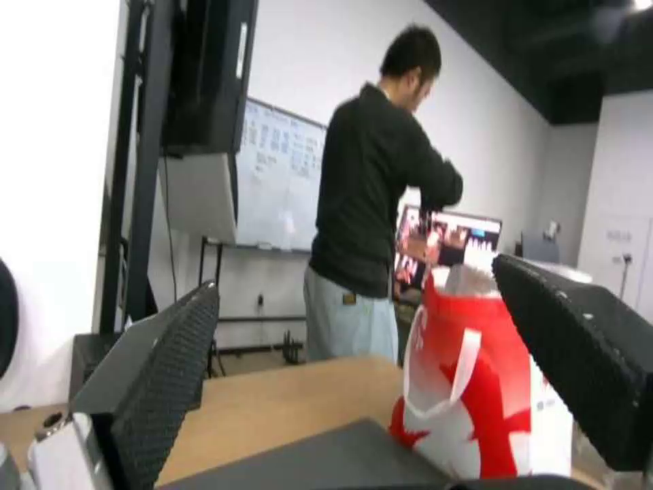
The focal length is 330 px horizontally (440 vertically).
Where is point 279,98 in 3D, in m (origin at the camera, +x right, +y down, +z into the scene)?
(-0.396, -0.966, 2.724)

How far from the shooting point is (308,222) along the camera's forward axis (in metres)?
3.035

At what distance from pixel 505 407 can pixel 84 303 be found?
2.406 ft

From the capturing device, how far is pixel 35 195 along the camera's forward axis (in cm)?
53.5

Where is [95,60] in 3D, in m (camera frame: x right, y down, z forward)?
(-0.393, -0.246, 0.548)

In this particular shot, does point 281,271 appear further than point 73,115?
Yes

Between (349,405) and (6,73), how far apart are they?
753 mm

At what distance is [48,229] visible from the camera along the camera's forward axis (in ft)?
1.813

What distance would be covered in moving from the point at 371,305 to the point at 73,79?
0.933 m

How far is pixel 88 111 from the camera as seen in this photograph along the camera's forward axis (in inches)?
21.89

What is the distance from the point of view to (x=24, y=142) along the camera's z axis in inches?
20.30

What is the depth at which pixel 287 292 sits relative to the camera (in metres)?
3.131

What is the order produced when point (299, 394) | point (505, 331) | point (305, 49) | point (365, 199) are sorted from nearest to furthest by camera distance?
point (505, 331)
point (299, 394)
point (365, 199)
point (305, 49)

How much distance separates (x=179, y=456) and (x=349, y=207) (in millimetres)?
817

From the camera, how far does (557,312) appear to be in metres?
0.088

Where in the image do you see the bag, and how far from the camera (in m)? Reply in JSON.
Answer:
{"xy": [477, 395], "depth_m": 0.512}

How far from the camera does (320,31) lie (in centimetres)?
282.1

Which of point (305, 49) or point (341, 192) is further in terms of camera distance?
point (305, 49)
